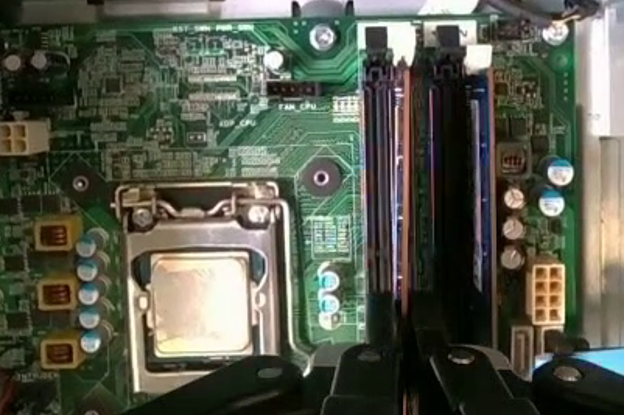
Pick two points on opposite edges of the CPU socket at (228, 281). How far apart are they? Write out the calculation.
Real size: about 4.9 cm
Endpoints: (126, 291), (286, 276)
Size in pixels = sqrt((286 - 126)^2 + (291 - 276)^2) = 161 px
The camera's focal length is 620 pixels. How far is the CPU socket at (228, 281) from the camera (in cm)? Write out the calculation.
Distance = focal length * real size / size in pixels = 620 * 4.9 / 161 = 18.9 cm
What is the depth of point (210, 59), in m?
0.189
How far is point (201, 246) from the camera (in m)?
0.188
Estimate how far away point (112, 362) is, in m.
0.192
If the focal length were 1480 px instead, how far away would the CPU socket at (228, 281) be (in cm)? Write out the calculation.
Distance = focal length * real size / size in pixels = 1480 * 4.9 / 161 = 45.0 cm
